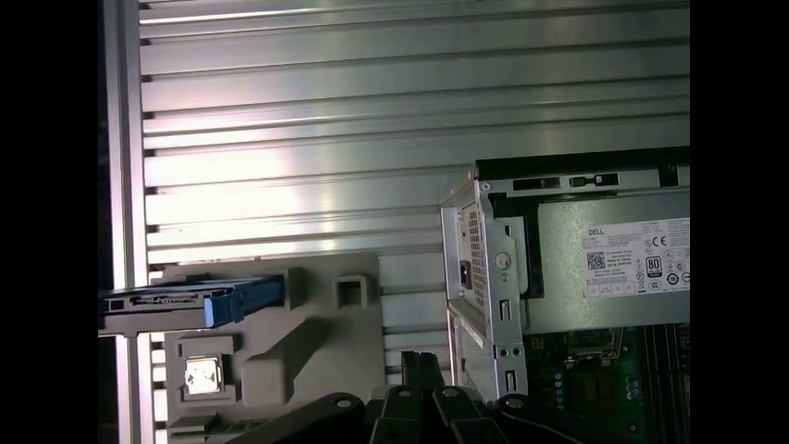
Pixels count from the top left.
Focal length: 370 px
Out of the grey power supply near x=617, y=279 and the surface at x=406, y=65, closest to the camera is the grey power supply near x=617, y=279.
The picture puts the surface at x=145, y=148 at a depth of 38.0 cm.
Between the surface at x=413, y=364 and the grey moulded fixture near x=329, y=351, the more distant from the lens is the grey moulded fixture near x=329, y=351.
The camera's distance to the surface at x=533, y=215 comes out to 20.5 cm.
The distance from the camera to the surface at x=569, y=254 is 21.4 cm.
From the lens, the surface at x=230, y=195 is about 37.6 cm away.
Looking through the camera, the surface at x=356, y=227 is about 37.4 cm away.
